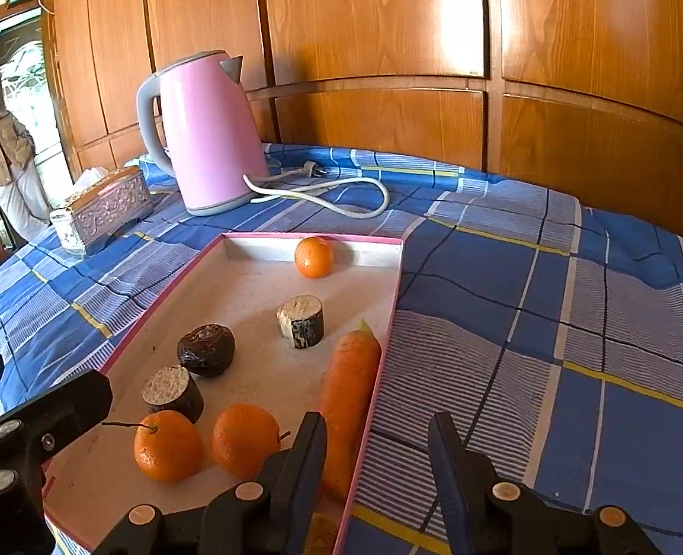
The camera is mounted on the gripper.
Question: Along the camera's depth axis, how much farther is point (531, 59) than the carrot at (348, 403)?
Answer: 0.19 m

Question: Is it more than 0.1 m from the camera to point (135, 390)?
Answer: yes

Question: Straight-line distance, point (531, 59) to the carrot at (348, 403)?
Answer: 0.48 m

Question: Could you estimate how far the blue plaid table at (622, 356) is from the camera?
Answer: 0.22 m

Question: Give me the range from the camera to point (282, 373).
Answer: 0.24 m

Question: I'm trying to figure out how much farther back point (304, 190) is than point (385, 208). Any idea?
Answer: 0.10 m

Question: Please report the distance between the lens and point (561, 488).
Answer: 0.14 m

Question: How far does the camera sit from point (187, 146)?
Answer: 0.48 m

